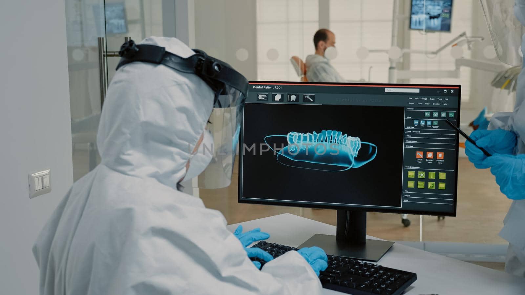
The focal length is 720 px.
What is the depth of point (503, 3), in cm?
194.7
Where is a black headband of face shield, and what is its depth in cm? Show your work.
Position in the image: (189, 65)
Opposite edges: (120, 47), (248, 84)
Size in the image = √((248 − 120)² + (84 − 47)²) = 133 px
True size ≈ 25.2 cm
Distance = focal length × true size / size in the image = 720 × 25.2 / 133 = 136.4 cm
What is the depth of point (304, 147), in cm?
182.8
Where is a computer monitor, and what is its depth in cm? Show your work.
Position in the image: (350, 154)
Opposite edges: (240, 147), (457, 158)
Size in the image = √((457 − 240)² + (158 − 147)²) = 217 px
True size ≈ 54.6 cm
Distance = focal length × true size / size in the image = 720 × 54.6 / 217 = 181.2 cm
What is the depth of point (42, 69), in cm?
201.7
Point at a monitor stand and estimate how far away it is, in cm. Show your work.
Position in the image: (350, 238)
Opposite edges: (301, 245), (393, 243)
Size in the image = √((393 − 301)² + (245 − 243)²) = 92 px
True size ≈ 24.0 cm
Distance = focal length × true size / size in the image = 720 × 24.0 / 92 = 187.8 cm
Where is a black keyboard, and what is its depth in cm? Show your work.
Position in the image: (352, 274)
Opposite edges: (253, 245), (407, 286)
Size in the image = √((407 − 253)² + (286 − 245)²) = 159 px
True size ≈ 35.5 cm
Distance = focal length × true size / size in the image = 720 × 35.5 / 159 = 160.8 cm
